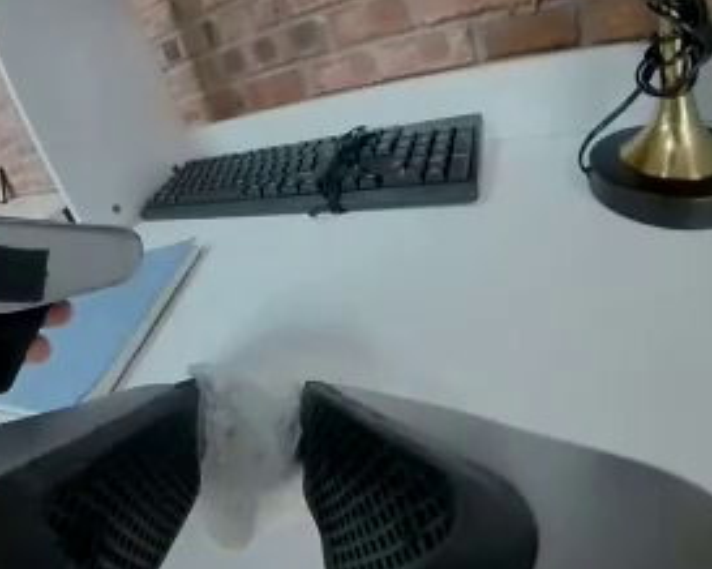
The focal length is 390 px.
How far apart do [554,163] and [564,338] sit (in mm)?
199

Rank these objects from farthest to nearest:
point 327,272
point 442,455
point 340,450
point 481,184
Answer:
1. point 481,184
2. point 327,272
3. point 340,450
4. point 442,455

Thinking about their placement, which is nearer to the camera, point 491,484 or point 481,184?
point 491,484

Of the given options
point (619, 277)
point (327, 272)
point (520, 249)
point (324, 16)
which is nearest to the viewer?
point (619, 277)

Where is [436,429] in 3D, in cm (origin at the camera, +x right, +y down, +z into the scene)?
(1.8, 3.1, 8.7)

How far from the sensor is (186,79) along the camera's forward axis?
57.6 cm

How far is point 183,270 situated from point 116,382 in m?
0.129

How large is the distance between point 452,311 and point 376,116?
28.5cm

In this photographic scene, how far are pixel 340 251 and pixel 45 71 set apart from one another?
16.85 inches

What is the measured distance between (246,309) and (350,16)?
39.2 centimetres

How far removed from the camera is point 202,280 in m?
0.336

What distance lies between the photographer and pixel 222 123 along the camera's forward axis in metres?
0.524

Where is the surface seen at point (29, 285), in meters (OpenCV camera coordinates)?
(-0.108, 0.006, 0.106)

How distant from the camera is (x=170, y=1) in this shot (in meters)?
0.477

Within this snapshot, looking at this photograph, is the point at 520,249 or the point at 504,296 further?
the point at 520,249

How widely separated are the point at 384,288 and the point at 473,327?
0.220 ft

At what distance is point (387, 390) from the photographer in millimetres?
210

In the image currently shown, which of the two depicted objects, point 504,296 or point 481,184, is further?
point 481,184

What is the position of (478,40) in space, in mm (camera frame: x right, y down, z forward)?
(156, -272, 408)

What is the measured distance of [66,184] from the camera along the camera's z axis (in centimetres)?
39.7

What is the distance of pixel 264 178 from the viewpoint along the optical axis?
0.418m

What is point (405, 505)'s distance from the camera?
0.079 m

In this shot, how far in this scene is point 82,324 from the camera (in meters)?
0.297
